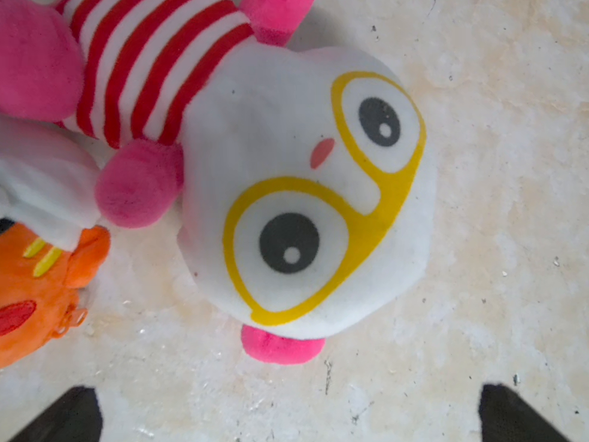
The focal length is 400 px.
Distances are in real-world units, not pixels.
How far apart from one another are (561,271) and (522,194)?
0.057m

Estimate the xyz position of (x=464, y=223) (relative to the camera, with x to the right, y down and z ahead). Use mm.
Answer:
(109, 1, 259)

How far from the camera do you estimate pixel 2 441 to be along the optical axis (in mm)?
184

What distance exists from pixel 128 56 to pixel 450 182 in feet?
0.656

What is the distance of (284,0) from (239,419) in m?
0.190

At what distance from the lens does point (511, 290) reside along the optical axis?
268 mm

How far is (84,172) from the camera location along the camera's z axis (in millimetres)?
154

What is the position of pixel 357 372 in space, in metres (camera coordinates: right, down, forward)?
(0.035, 0.078, 0.234)

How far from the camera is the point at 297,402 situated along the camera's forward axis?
0.733 ft

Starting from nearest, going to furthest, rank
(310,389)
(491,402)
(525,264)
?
1. (491,402)
2. (310,389)
3. (525,264)

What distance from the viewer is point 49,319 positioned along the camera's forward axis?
0.530 ft

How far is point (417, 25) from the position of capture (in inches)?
9.98

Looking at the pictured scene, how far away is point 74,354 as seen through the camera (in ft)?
0.631

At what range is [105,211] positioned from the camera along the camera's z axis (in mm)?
141

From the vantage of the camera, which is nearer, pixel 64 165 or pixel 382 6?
pixel 64 165

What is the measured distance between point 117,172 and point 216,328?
10.0cm

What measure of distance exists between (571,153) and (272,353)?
0.258 meters

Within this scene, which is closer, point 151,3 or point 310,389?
point 151,3

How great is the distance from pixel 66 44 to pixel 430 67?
210mm

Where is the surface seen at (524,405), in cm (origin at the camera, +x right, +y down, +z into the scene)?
(4.9, 3.6, 8.9)

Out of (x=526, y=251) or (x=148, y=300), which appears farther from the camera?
(x=526, y=251)

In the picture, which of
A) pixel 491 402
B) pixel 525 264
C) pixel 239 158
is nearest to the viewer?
pixel 491 402

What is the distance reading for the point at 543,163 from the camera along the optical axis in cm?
28.0
